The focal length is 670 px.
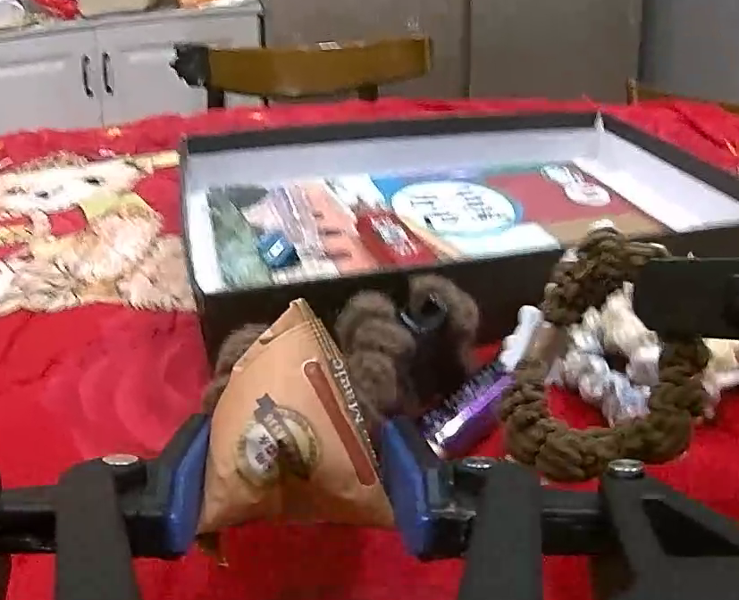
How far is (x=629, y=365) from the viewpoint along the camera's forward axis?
23.4 centimetres

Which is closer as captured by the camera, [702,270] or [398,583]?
[702,270]

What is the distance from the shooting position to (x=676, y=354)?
0.156m

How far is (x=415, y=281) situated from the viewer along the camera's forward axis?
247 mm

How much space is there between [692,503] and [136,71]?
1.808m

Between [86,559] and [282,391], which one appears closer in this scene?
[86,559]

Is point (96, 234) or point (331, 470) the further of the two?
point (96, 234)

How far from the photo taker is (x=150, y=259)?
34.0 cm

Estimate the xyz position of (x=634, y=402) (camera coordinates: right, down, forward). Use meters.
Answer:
(0.095, 0.036, 0.223)

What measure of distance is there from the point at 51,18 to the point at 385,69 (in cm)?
112.2

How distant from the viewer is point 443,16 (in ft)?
4.552

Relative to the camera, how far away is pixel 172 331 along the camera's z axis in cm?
28.0

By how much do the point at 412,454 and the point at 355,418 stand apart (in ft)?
0.080

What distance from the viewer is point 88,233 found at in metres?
0.364

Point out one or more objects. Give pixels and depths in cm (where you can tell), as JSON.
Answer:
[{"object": "shallow black box", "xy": [312, 290]}, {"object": "white hair tie", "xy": [613, 360]}, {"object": "brown triangular paper packet", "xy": [291, 418], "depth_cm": 13.8}, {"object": "fuzzy brown hair tie", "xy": [390, 338]}]

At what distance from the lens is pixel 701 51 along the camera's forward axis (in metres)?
1.349

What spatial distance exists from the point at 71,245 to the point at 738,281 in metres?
0.331

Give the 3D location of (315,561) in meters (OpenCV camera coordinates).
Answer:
(-0.014, 0.072, 0.175)
